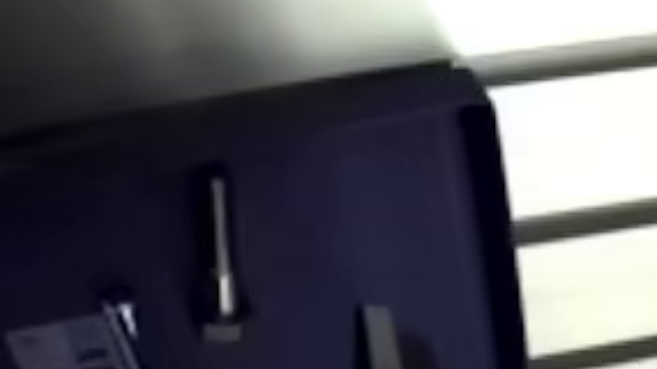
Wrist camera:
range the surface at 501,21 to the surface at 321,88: 5 cm
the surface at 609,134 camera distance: 24 cm
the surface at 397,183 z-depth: 24 cm
